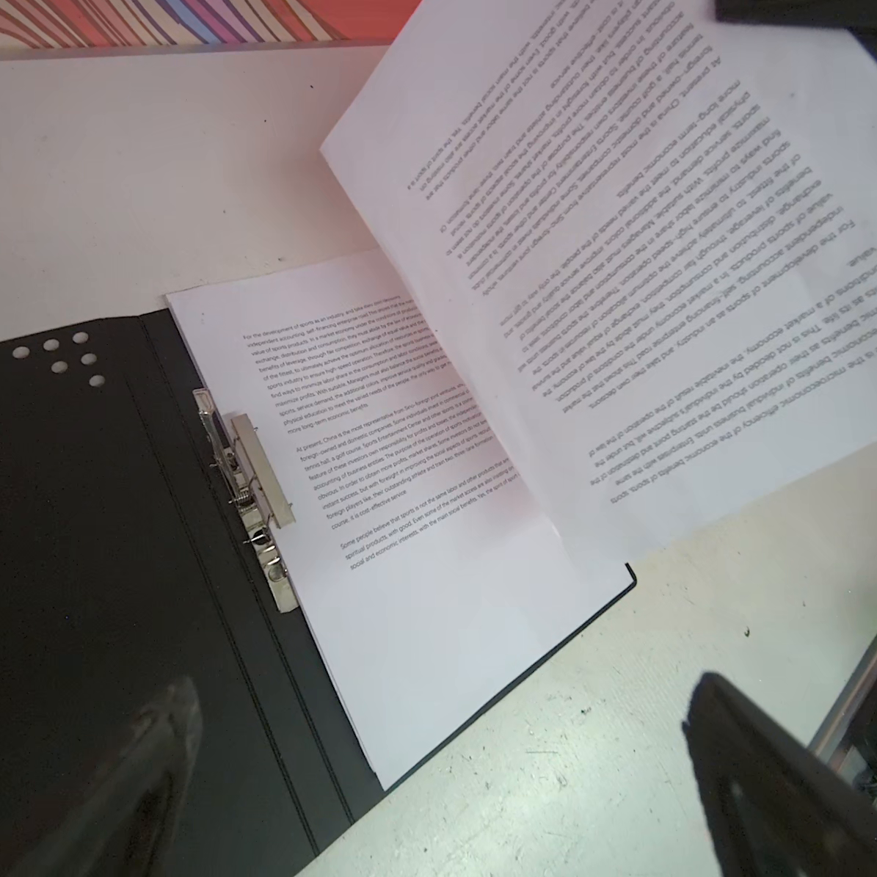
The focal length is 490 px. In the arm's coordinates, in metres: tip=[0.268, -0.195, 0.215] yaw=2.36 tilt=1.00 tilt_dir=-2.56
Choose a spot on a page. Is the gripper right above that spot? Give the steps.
Page: at (715, 273)
Where the gripper would land: (316, 716)
Offset right in the picture ≈ 0.128 m
Offset up in the picture ≈ 0.154 m
Picture right, in the arm's axes = (cos(yaw), sin(yaw)) = (cos(2.36), sin(2.36)) = (-0.710, 0.704)
Picture up, in the arm's axes = (-sin(yaw), cos(yaw)) = (-0.704, -0.710)
Move = offset right × picture right + offset up × picture up = 0.128 × (-0.710, 0.704) + 0.154 × (-0.704, -0.710) = (-0.199, -0.019) m
Goal = tip + move = (0.268, -0.195) + (-0.199, -0.019) = (0.069, -0.214) m
Length of the move = √((-0.199)² + (-0.019)²) = 0.200 m
Lined up (within 0.02 m)? 0.200 ≥ 0.02, so no
